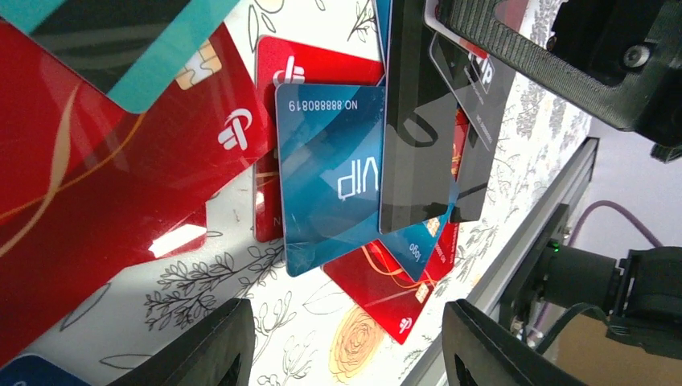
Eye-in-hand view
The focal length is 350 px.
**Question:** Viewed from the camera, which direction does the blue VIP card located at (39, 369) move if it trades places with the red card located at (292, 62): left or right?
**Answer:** Right

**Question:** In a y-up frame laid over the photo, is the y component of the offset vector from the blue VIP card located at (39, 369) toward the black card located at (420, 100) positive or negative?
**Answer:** Positive

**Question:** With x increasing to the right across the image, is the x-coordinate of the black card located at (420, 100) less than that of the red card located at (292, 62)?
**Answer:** No

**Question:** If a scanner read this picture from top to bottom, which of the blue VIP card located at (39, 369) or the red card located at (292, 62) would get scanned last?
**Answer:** The blue VIP card

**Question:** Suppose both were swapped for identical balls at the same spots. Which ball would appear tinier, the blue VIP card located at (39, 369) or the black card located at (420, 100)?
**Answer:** The black card

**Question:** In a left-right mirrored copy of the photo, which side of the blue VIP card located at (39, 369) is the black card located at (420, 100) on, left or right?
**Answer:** Left

